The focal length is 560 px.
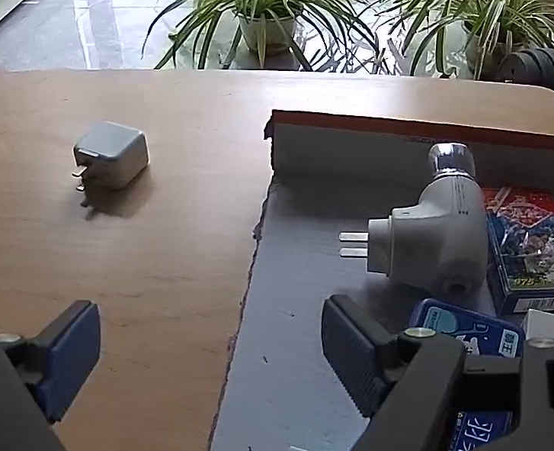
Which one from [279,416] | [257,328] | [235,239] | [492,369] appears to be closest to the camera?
[492,369]

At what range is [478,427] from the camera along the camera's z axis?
0.200m

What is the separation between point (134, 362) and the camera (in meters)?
0.274

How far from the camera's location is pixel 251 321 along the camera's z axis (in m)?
0.292

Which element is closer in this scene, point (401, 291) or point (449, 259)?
point (449, 259)

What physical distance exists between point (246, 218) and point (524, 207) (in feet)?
0.563

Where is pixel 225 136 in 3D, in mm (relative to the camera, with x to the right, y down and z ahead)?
(-37, -64, 413)

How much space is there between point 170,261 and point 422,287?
0.464 ft

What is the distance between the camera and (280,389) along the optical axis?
10.32 inches

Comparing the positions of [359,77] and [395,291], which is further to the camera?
[359,77]

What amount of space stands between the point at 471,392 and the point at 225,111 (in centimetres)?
37.3

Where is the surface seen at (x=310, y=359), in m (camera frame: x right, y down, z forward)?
(0.017, 0.065, 0.275)

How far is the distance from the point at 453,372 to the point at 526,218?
0.264 m

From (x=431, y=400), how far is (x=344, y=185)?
0.963 feet

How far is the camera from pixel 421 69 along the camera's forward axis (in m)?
1.178

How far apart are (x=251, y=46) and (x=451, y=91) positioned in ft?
2.633

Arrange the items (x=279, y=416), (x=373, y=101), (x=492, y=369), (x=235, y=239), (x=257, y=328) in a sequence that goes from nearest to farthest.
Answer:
(x=492, y=369), (x=279, y=416), (x=257, y=328), (x=235, y=239), (x=373, y=101)

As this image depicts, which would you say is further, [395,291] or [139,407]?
[395,291]

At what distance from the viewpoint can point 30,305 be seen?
0.975 feet

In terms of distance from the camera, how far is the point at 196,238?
1.108 ft

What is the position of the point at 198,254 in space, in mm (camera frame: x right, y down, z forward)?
(-45, 17, 328)

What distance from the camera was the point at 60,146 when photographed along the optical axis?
40.6cm

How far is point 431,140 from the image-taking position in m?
0.343
